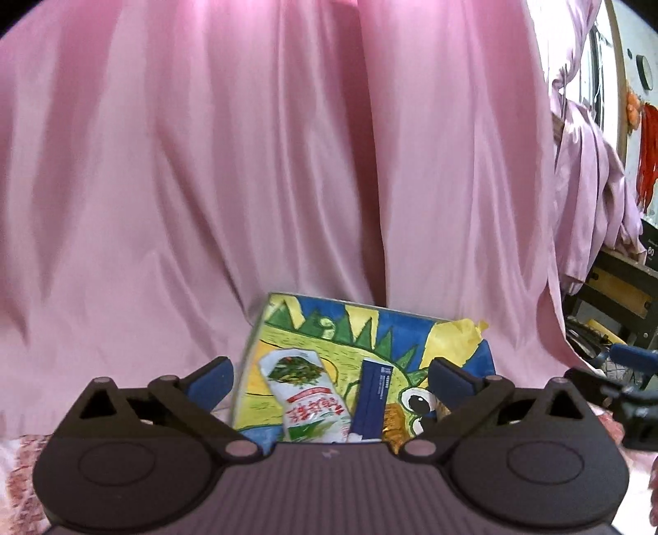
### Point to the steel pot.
No steel pot visible.

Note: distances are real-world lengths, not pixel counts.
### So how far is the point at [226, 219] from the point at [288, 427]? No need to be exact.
268 mm.

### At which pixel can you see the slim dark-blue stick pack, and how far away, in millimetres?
[373, 397], 364 mm

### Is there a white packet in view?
Yes.

